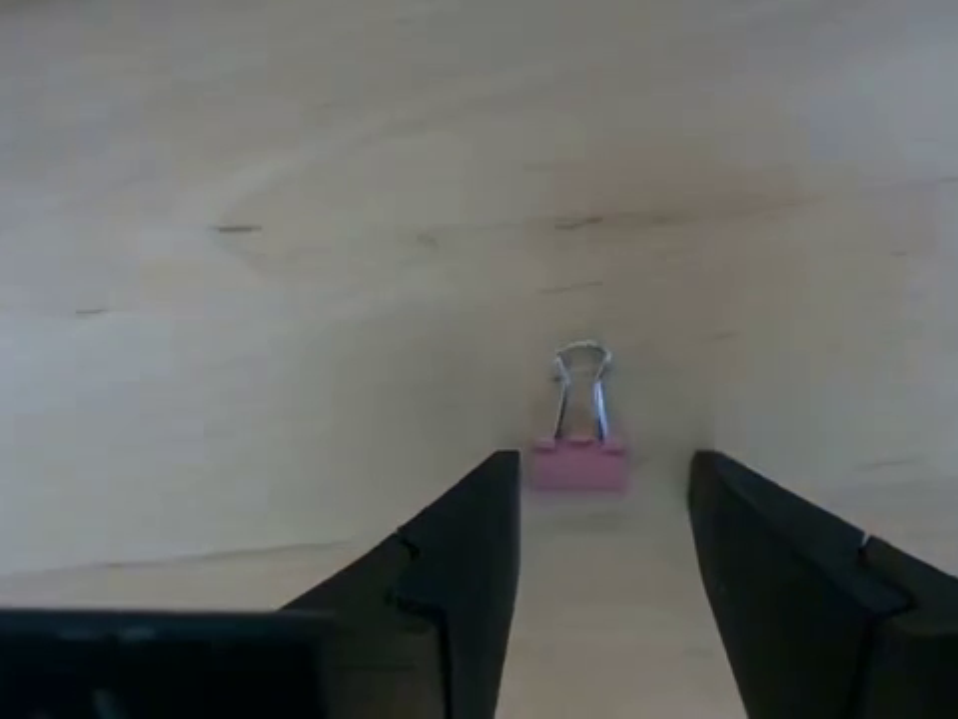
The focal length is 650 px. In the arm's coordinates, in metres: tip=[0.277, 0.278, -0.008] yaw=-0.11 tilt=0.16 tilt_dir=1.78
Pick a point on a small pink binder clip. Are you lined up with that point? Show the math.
Small pink binder clip: pixel (579, 458)
Where the gripper would land: (588, 478)
Gap right in the picture ≈ -0.001 m
Gap up in the picture ≈ 0.004 m
Picture right, in the arm's axes = (cos(yaw), sin(yaw)) = (cos(-0.11), sin(-0.11)) = (0.994, -0.110)
Picture up, in the arm's axes = (-sin(yaw), cos(yaw)) = (0.110, 0.994)
Move = gap right · picture right + gap up · picture up = -0.001 · (0.994, -0.110) + 0.004 · (0.110, 0.994) = (-0.001, 0.004) m
Goal = tip + move = (0.277, 0.278) + (-0.001, 0.004) = (0.276, 0.282) m
Distance to move = √((-0.001)² + 0.004²) = 0.004 m
Lined up (within 0.02 m)? 0.004 < 0.02, so yes
